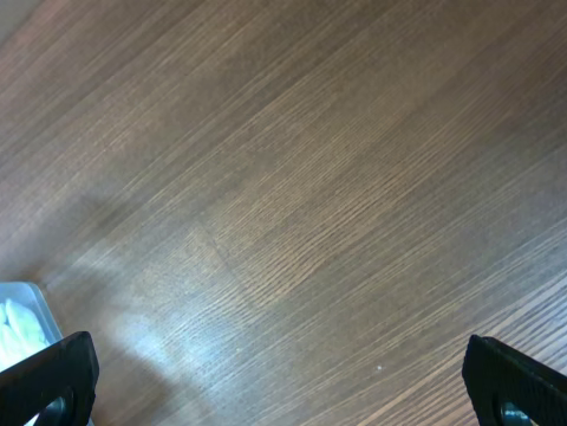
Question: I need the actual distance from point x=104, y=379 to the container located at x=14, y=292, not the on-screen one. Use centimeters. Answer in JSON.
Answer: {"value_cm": 11.7}

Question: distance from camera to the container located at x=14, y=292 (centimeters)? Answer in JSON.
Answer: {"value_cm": 36.1}

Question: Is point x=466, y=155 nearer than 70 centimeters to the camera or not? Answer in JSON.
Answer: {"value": true}

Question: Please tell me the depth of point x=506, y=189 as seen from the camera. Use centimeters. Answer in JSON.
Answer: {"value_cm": 30.0}

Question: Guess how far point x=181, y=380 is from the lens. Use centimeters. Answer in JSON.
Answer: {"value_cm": 34.8}

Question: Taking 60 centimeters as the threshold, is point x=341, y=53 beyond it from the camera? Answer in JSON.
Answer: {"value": false}

